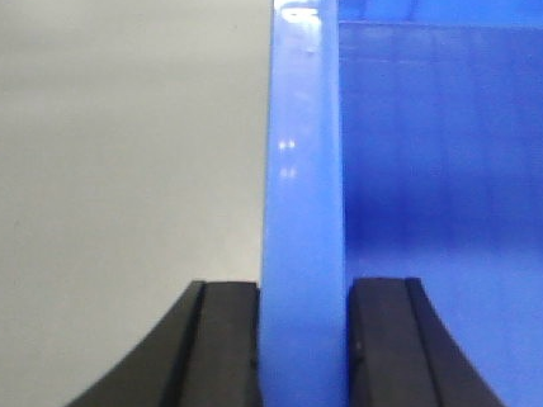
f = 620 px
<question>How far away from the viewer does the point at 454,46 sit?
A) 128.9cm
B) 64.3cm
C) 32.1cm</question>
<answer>C) 32.1cm</answer>
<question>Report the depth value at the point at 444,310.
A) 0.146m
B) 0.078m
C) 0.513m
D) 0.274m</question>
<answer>D) 0.274m</answer>
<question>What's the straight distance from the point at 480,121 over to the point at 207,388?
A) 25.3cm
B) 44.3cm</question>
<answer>A) 25.3cm</answer>
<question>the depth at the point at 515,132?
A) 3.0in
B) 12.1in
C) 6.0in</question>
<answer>B) 12.1in</answer>
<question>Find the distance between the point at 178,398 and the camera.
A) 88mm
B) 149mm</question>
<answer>A) 88mm</answer>
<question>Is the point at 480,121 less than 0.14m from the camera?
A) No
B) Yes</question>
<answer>A) No</answer>
